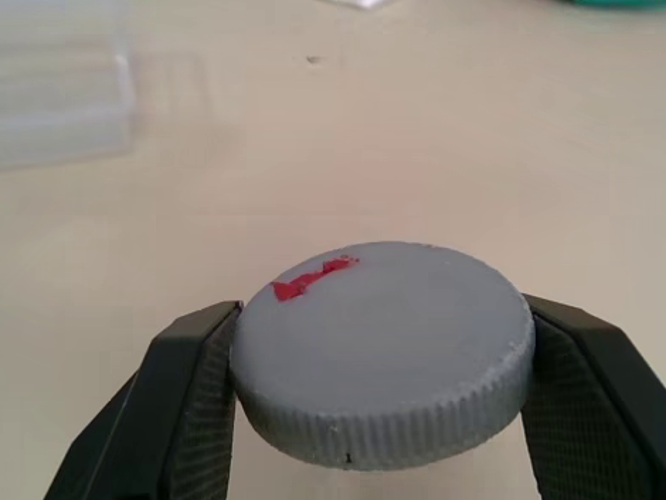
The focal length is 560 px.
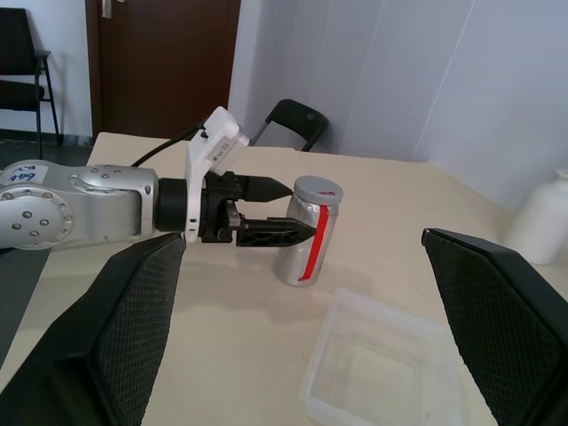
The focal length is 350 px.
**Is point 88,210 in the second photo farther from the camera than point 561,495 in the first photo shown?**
Yes.

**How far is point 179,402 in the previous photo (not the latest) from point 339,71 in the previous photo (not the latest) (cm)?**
Approx. 25.9 centimeters.

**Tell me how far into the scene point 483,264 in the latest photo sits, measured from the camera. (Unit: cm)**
Approx. 7.5 centimeters.

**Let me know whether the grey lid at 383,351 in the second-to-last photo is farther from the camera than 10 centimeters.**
No.

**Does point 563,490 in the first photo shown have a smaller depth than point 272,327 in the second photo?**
Yes.

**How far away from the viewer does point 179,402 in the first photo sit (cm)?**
Approx. 6.6 centimeters.

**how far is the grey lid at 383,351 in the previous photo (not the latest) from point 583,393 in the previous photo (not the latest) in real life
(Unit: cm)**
Approx. 2.7 centimeters.

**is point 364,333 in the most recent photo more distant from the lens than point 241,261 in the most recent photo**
No.

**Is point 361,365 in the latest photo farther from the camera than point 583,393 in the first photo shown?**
Yes.

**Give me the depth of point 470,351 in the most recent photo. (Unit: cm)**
Approx. 7.8 centimeters.

